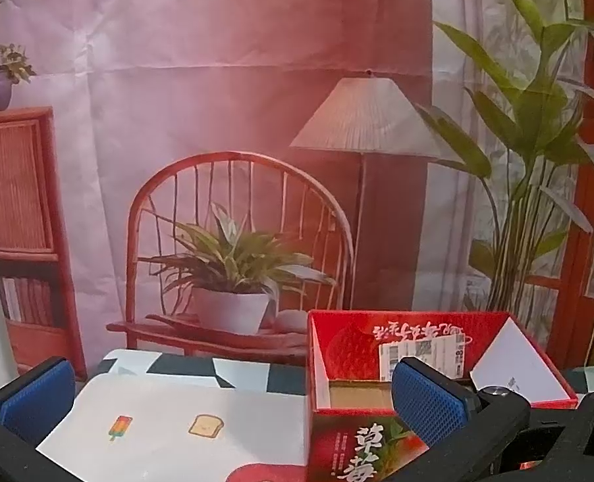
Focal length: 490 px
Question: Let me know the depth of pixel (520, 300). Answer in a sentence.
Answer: Pixel (520, 300) is at a depth of 80.0 centimetres.

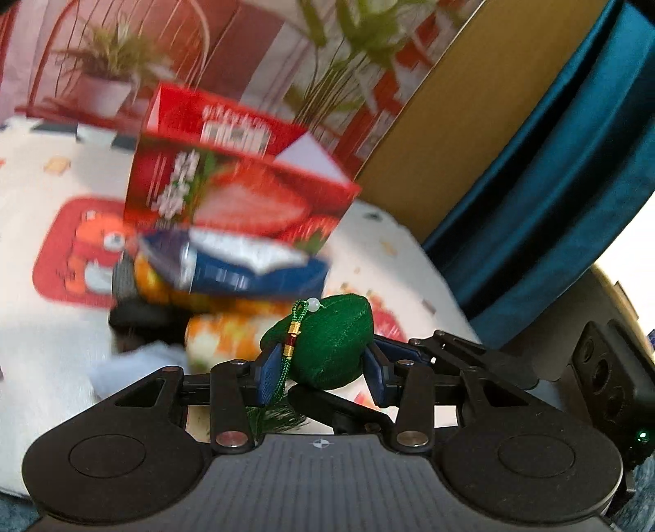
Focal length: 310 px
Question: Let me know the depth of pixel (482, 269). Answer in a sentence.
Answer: Pixel (482, 269) is at a depth of 61.2 centimetres.

